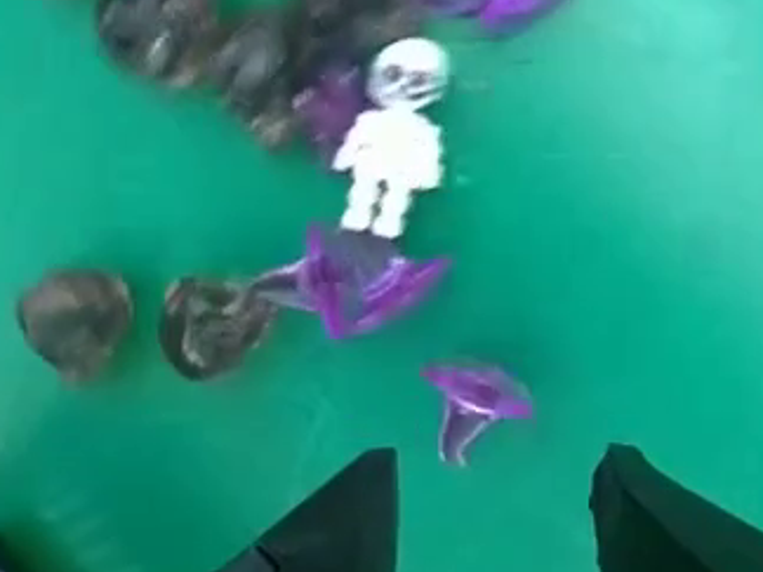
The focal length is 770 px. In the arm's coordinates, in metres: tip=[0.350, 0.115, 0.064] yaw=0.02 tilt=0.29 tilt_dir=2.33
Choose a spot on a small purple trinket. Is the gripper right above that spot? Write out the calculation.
Small purple trinket: at (474, 398)
Spot straight below the gripper: (526, 411)
Gap right in the picture ≈ -0.011 m
Gap up in the picture ≈ 0.002 m
Picture right, in the arm's axes = (cos(yaw), sin(yaw)) = (cos(0.02), sin(0.02)) = (1.000, 0.020)
Picture up, in the arm's axes = (-sin(yaw), cos(yaw)) = (-0.020, 1.000)
Move = gap right × picture right + gap up × picture up = -0.011 × (1.000, 0.020) + 0.002 × (-0.020, 1.000) = (-0.011, 0.002) m
Goal = tip + move = (0.350, 0.115) + (-0.011, 0.002) = (0.339, 0.117) m
Length of the move = √((-0.011)² + 0.002²) = 0.011 m
Lined up (within 0.02 m)? 0.011 < 0.02, so yes
